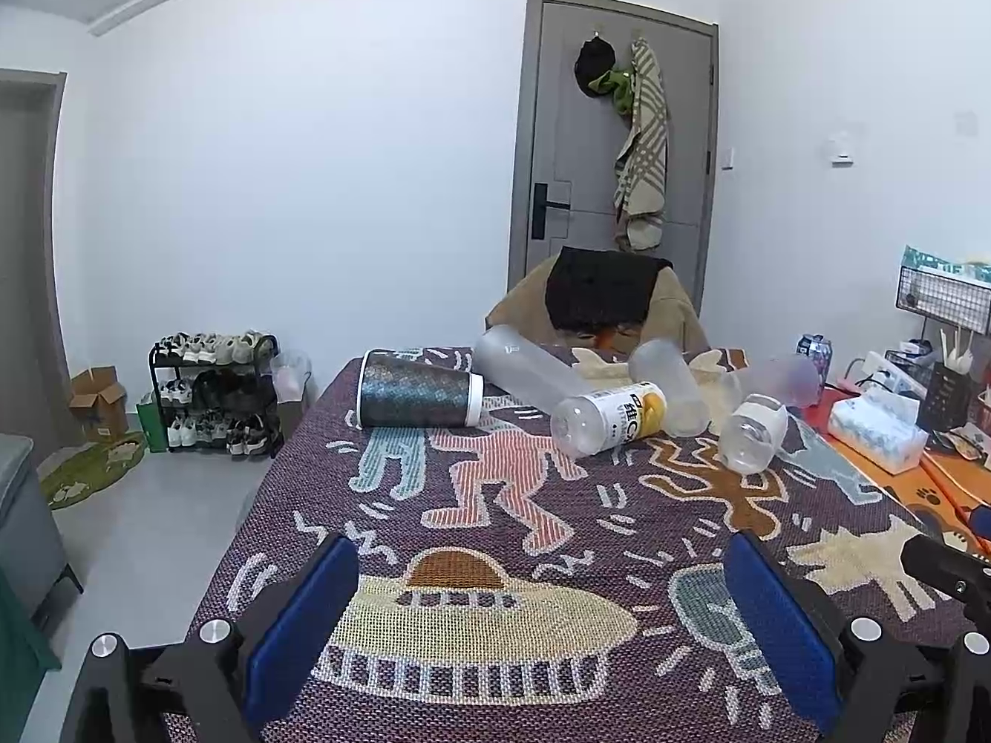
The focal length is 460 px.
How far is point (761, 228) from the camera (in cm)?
149.5
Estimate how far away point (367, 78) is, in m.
1.415
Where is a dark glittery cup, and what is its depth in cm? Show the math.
Pixel: (419, 397)
Endpoints: (357, 389), (484, 387)
Apparent size = √((484 − 357)² + (389 − 387)²) = 127 px
Physical size ≈ 13.9 cm
Distance = focal length × physical size ÷ apparent size = 460 × 13.9 ÷ 127 = 50.3 cm
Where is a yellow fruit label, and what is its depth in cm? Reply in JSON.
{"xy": [614, 419], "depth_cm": 46.3}
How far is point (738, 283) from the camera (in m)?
1.683
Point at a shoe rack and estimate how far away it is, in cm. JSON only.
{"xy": [216, 395], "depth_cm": 164.0}
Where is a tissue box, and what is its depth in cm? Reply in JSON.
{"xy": [876, 430], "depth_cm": 49.4}
